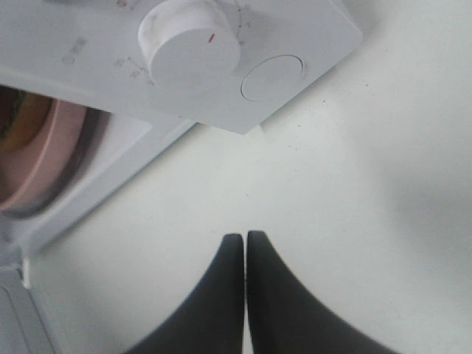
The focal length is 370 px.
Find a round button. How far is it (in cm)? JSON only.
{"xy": [273, 77], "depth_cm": 18.6}
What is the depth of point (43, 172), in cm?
28.3
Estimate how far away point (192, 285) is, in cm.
25.9
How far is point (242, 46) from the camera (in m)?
0.160
